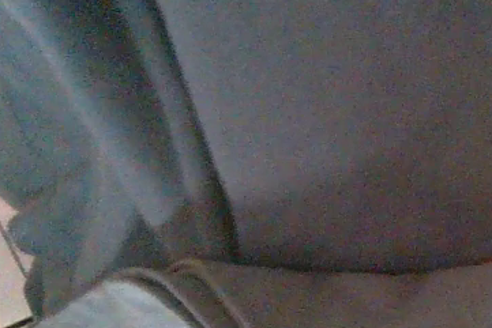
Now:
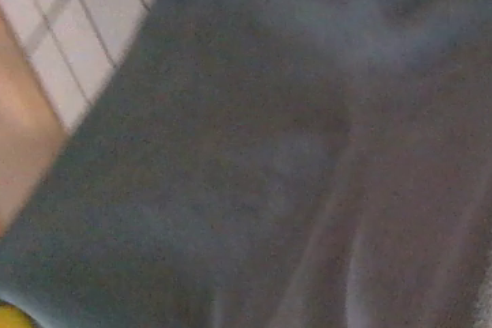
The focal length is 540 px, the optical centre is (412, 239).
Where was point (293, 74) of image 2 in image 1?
out of view
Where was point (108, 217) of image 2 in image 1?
out of view
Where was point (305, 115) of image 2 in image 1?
out of view
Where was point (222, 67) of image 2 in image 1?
out of view
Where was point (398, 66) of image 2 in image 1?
out of view
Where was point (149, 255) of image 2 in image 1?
out of view
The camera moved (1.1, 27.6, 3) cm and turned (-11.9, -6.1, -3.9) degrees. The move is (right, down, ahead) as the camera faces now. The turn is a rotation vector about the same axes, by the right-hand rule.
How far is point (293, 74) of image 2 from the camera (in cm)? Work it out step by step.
Same point in image 1: out of view, so can't triangulate
Depth ≈ 23.3 cm
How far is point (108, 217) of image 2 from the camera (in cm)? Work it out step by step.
Same point in image 1: out of view, so can't triangulate
Depth ≈ 22.3 cm
